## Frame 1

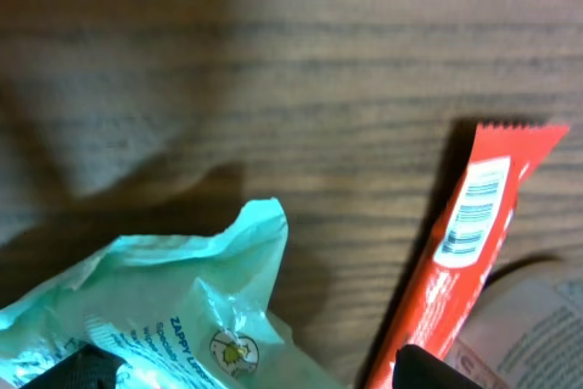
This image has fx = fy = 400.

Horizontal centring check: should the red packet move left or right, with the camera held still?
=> Left.
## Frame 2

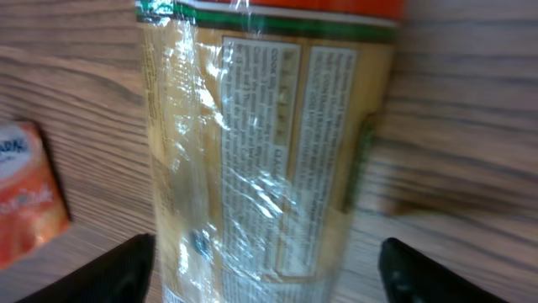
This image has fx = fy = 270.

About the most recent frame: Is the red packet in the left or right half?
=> Left.
